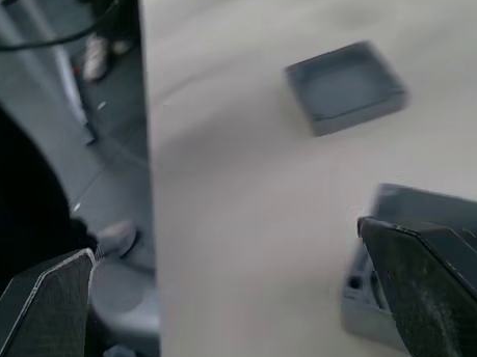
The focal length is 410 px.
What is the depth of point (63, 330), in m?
0.084
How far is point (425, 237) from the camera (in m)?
0.079
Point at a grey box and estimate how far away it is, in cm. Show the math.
Position in the image: (345, 86)
Edge pixels: (300, 103), (391, 72)
Size in the image = √((391 − 300)² + (103 − 72)²) = 96 px
True size ≈ 7.8 cm
Depth = focal length × true size ÷ size in the image = 410 × 7.8 ÷ 96 = 33.3 cm
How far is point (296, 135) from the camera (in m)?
0.328
